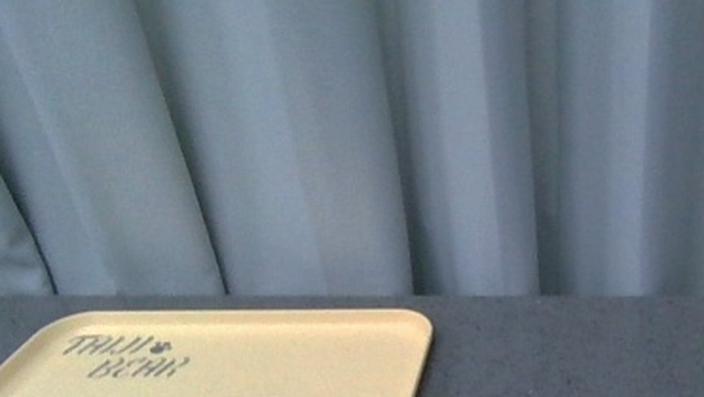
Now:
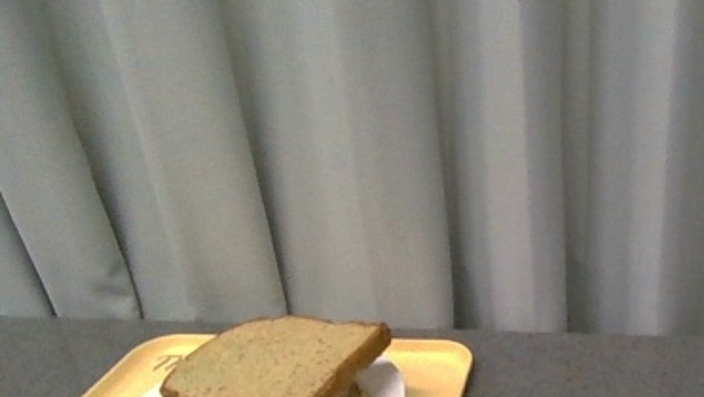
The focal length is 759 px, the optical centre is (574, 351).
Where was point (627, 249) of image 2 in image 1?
[604, 200]
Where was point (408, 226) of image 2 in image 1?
[354, 180]
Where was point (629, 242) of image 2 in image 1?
[606, 191]
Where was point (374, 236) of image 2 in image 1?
[315, 192]
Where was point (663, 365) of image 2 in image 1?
[648, 330]
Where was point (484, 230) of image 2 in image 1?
[442, 183]
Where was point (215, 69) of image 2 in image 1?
out of view
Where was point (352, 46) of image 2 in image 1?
out of view
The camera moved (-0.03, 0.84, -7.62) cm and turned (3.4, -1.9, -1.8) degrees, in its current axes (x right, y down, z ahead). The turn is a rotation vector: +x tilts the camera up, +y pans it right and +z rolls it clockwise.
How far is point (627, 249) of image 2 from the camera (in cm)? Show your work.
Match in image 1: (604, 200)
Lens distortion: small
With the camera's turn undone = (604, 200) rotated by (-3.4, 1.9, 1.8) degrees = (633, 247)
Shift in x = 633 - 627 = 6 px, too small to triangulate
Depth ≈ 70.6 cm
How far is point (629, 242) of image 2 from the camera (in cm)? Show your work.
Match in image 1: (606, 191)
Lens distortion: small
With the camera's turn undone = (606, 191) rotated by (-3.4, 1.9, 1.8) degrees = (635, 239)
Shift in x = 635 - 629 = 6 px, too small to triangulate
Depth ≈ 70.3 cm
